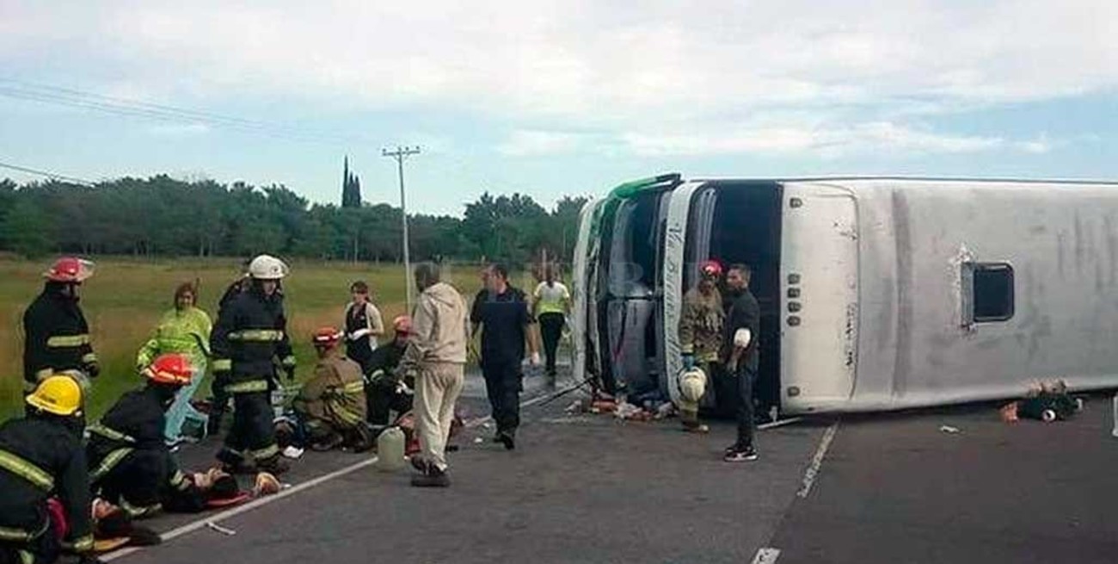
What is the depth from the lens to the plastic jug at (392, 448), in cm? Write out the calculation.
Edges: (391, 427), (391, 470)
True size parallel to the image plane ≈ 34.5 cm
Size in the image = 470 − 427 = 43 px
Focal length ≈ 1340 px
Distance = focal length × true size ÷ size in the image = 1340 × 34.5 ÷ 43 = 1075.1 cm
